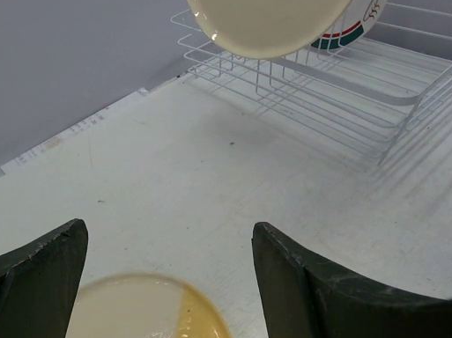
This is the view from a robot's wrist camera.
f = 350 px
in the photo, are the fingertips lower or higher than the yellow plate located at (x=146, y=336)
Higher.
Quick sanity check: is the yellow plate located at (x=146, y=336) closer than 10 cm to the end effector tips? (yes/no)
No.
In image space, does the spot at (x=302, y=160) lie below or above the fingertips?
Above.
